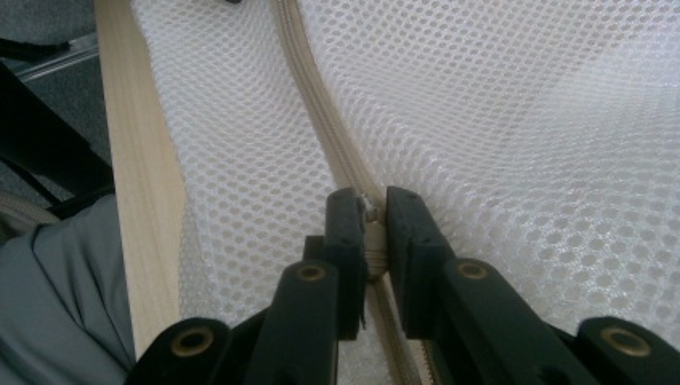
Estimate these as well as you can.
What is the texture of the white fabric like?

Mesh with small holes

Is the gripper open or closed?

Nearly closed, gripping something

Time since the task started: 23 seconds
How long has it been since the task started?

It has been 23 seconds since the task started.

How far back from the lens is the zipper slider at pixel 371,212?

9.6 centimeters

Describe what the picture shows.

A black gripper holds the slider of a beige zipper on white mesh fabric lying on a light wooden table, with a person's grey-clothed leg seemingly visible at the left.

